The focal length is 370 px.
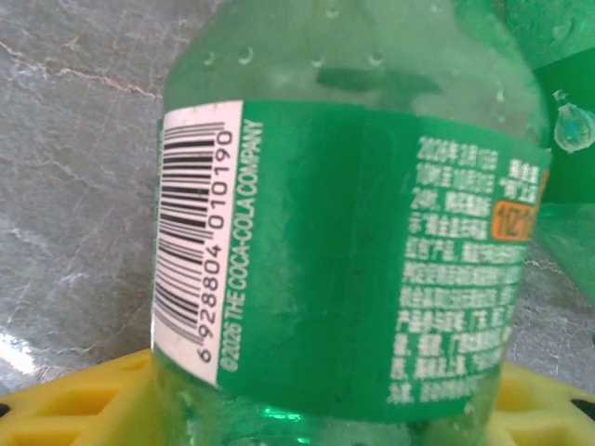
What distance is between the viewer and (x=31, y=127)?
8.6cm

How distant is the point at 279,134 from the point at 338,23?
0.064ft

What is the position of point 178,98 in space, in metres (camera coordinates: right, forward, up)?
(-0.019, 0.062, 0.021)

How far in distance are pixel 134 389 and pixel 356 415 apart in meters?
0.042

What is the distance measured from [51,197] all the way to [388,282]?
0.083m

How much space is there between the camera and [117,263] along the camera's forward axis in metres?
0.092

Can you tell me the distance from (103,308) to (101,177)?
33 mm

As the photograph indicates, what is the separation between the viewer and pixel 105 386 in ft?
0.234

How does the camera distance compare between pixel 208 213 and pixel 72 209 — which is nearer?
pixel 208 213

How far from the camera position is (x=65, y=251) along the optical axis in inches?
3.53

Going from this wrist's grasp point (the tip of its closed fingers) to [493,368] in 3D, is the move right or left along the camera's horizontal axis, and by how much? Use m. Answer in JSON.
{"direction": "right", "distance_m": 0.032}

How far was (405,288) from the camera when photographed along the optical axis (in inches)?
1.98

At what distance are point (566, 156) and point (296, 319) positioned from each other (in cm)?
7.0

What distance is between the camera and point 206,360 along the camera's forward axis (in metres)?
0.056

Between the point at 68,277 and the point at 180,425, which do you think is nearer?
the point at 180,425

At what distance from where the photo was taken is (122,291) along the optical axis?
0.306 feet

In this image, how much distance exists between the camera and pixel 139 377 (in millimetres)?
72

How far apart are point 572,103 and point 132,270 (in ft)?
0.354

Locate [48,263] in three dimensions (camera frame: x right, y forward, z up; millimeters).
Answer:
(-60, 89, -10)

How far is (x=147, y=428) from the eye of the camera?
0.224 ft

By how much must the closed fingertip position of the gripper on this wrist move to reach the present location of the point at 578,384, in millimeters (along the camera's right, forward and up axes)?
(99, 34, -22)

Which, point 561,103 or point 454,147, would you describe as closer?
point 454,147

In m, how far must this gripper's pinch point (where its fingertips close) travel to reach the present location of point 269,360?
0.044

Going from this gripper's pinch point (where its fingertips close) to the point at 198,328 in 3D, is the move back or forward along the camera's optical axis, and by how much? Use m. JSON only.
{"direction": "back", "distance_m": 0.036}

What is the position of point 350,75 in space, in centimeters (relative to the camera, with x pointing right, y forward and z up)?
(0.8, 5.1, 2.1)
